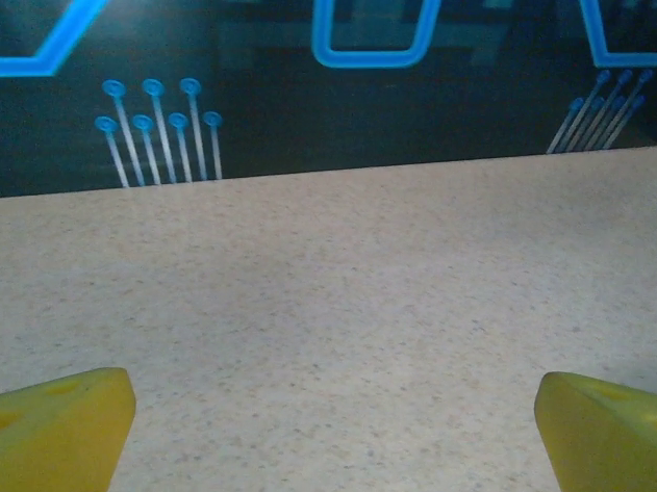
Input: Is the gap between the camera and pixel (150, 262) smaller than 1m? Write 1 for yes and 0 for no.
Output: 1
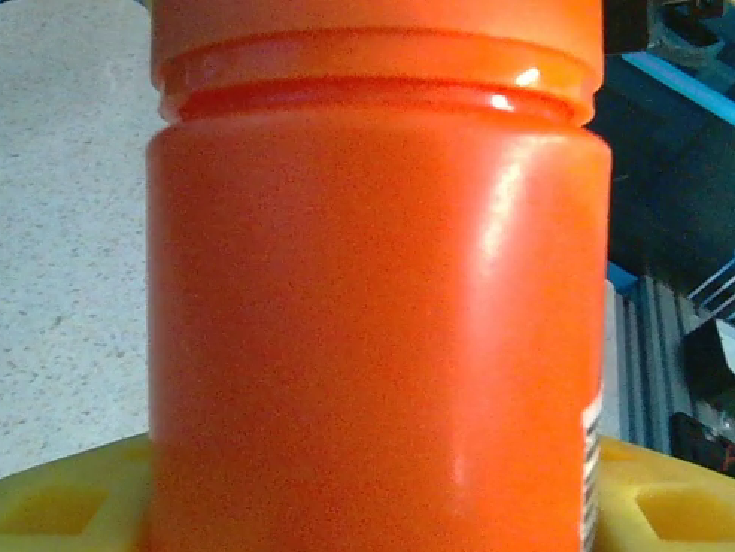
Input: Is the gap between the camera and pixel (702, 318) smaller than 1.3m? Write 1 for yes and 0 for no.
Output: 1
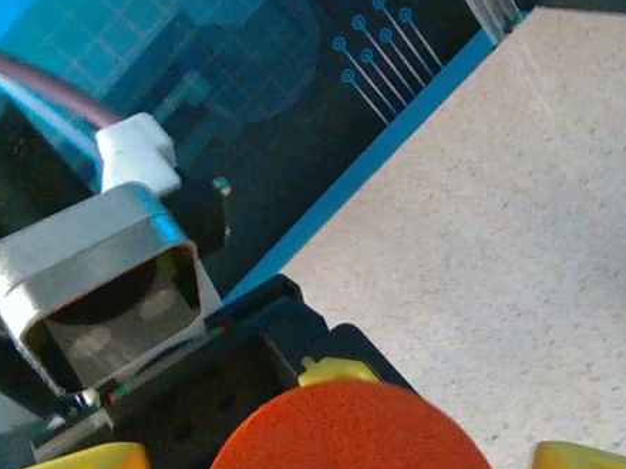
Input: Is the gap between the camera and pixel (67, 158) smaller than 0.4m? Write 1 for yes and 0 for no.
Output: 0
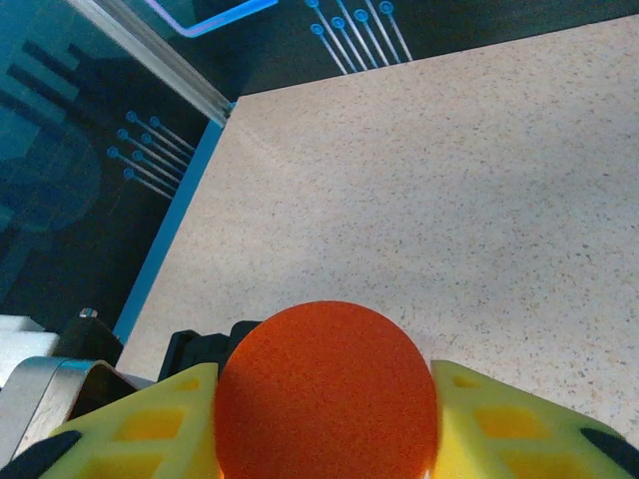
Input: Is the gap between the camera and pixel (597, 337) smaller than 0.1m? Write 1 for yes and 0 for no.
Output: 0
